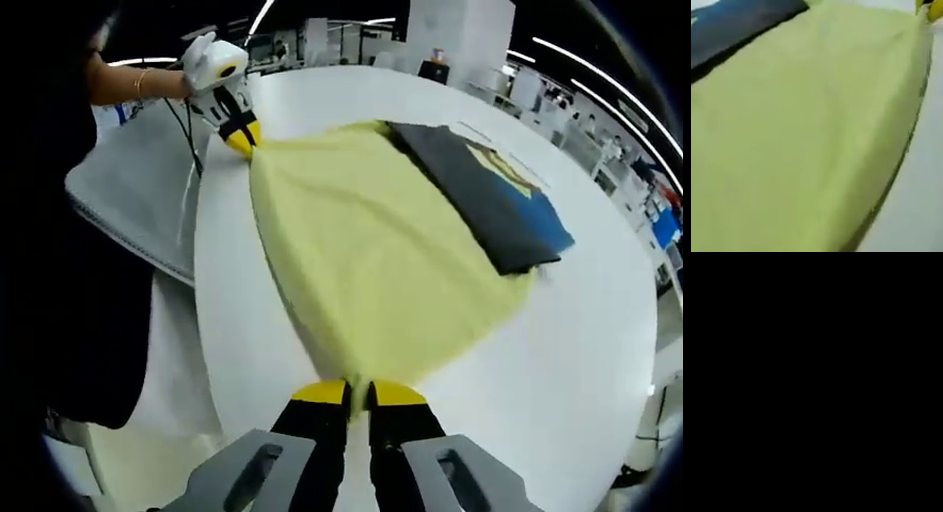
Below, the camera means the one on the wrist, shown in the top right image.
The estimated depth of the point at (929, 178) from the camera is 15.9 cm.
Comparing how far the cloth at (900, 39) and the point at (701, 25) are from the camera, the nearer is the cloth at (900, 39).
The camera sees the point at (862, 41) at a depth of 26.8 cm.
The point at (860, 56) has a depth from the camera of 24.9 cm.
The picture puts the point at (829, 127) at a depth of 18.8 cm.
